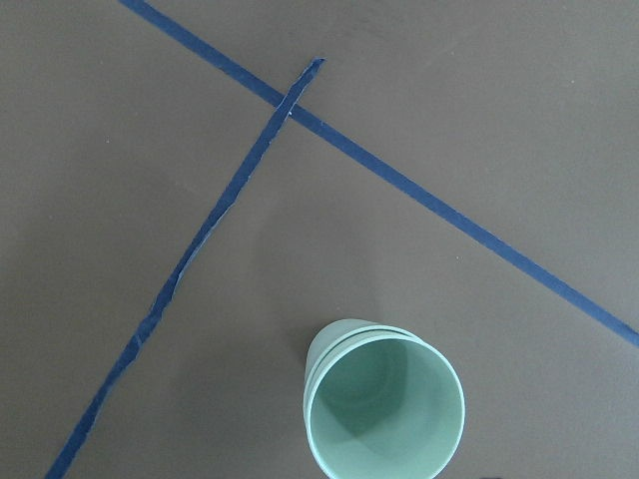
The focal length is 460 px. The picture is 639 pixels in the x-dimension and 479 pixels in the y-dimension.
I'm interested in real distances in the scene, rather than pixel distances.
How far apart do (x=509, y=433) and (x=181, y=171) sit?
294mm

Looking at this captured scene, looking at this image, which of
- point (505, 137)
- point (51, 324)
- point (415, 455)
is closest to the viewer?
point (415, 455)

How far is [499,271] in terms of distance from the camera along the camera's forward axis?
1.083 feet

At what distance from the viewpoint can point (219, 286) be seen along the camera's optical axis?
30.8 centimetres

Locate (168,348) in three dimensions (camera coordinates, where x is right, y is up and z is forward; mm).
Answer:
(-99, -71, 305)

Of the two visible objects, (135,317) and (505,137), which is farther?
(505,137)

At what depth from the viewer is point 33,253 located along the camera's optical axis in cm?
29.5

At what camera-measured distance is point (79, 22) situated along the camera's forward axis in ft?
0.98

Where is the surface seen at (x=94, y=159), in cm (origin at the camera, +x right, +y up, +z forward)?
(-14.6, 5.3, 30.0)

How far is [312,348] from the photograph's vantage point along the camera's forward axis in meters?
0.31

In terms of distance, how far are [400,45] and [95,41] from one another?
0.20 m

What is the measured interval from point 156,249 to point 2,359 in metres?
0.12

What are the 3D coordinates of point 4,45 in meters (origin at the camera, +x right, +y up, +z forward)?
(-0.201, 0.125, 0.294)

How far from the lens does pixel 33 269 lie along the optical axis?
29.5 centimetres

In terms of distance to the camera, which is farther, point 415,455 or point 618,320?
point 618,320

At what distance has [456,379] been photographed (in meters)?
0.26

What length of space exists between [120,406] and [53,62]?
0.23m

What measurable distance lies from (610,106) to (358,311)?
24.0 centimetres

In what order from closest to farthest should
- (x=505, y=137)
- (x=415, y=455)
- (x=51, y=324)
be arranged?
(x=415, y=455) → (x=51, y=324) → (x=505, y=137)

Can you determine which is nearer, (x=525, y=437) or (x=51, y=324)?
(x=51, y=324)

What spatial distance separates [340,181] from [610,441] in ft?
0.91

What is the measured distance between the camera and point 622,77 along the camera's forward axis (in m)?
0.34

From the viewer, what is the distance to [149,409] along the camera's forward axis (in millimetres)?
303
